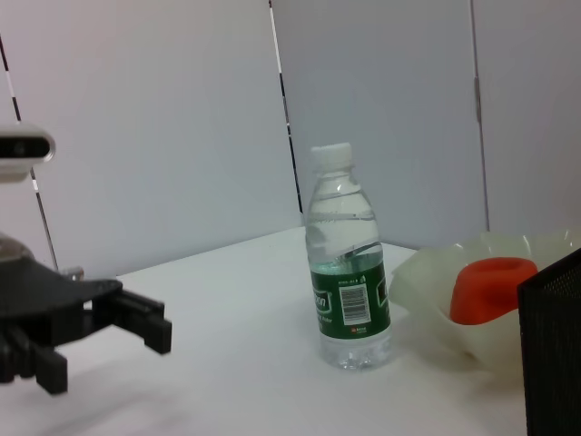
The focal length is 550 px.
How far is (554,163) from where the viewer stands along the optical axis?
0.54 meters

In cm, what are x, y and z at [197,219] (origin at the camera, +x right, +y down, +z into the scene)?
(-16.2, 0.0, 89.7)

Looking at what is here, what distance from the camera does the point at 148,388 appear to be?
465mm

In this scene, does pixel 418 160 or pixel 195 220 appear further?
pixel 195 220

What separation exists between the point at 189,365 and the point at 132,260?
0.41 m

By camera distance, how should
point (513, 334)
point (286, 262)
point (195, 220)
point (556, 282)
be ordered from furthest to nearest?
1. point (195, 220)
2. point (286, 262)
3. point (513, 334)
4. point (556, 282)

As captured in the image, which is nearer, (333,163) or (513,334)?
(513,334)

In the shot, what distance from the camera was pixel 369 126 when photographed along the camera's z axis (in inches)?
30.08

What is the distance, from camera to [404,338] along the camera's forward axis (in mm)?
484

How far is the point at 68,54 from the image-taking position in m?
0.78

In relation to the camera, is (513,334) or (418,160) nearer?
(513,334)

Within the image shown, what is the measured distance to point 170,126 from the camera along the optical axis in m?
0.86

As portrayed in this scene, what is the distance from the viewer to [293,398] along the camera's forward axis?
0.41m

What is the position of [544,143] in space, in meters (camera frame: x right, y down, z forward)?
(0.242, -0.075, 0.542)

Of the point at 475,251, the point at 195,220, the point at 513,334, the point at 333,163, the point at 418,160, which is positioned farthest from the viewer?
the point at 195,220

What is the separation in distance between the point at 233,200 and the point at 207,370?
1.541 ft

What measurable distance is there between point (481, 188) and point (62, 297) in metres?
0.46

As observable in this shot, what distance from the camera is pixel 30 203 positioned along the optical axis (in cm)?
78.8

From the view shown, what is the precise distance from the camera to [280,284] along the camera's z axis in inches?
26.77

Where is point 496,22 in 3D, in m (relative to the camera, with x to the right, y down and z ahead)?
(0.200, -0.198, 0.557)

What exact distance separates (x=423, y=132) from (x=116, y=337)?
1.405 ft

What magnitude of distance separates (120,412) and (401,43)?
0.51 m

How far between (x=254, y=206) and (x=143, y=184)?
7.39 inches
